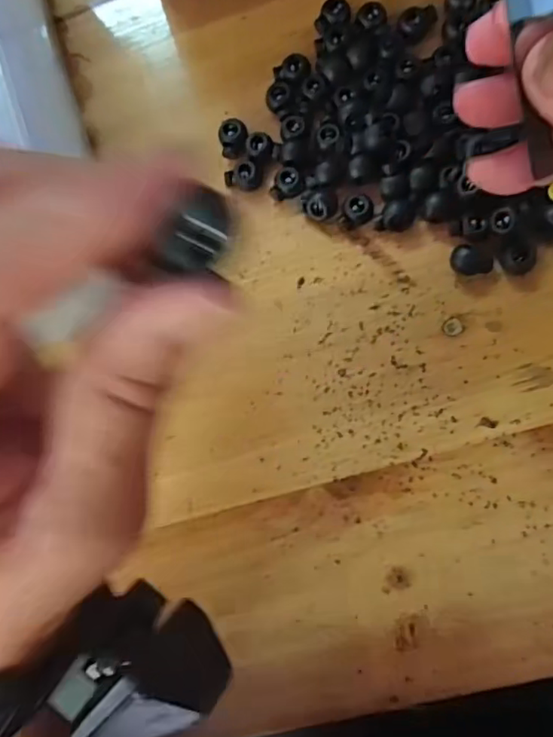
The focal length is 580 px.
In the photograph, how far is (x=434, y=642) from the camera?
0.875ft

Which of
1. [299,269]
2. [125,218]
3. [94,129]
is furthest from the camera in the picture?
[94,129]

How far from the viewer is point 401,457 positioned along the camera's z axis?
27.9cm

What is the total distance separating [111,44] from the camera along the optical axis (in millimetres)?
335

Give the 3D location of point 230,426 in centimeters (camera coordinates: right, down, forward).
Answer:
(-2.3, 3.0, 29.3)

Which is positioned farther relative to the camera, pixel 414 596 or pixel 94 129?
pixel 94 129

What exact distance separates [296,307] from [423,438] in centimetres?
9.0

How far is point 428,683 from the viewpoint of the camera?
0.264 meters

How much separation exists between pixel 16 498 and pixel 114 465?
19 mm

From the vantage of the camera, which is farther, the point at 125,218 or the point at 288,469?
the point at 288,469

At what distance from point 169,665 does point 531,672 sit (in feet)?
0.572

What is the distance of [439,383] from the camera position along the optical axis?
0.920 ft

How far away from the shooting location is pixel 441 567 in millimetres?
270

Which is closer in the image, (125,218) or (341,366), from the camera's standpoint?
(125,218)

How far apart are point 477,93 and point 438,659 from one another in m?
0.235

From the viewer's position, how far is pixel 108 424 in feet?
0.357

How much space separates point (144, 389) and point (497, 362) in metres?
0.213

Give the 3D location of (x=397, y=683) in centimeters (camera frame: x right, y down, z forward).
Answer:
(5.6, 14.4, 26.6)

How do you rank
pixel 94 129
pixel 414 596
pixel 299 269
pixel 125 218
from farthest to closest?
pixel 94 129 → pixel 299 269 → pixel 414 596 → pixel 125 218

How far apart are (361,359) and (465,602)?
0.403ft

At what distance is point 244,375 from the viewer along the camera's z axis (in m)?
0.294

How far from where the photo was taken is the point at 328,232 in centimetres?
29.7

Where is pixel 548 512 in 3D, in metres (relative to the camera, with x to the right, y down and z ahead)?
(0.126, 0.066, 0.267)
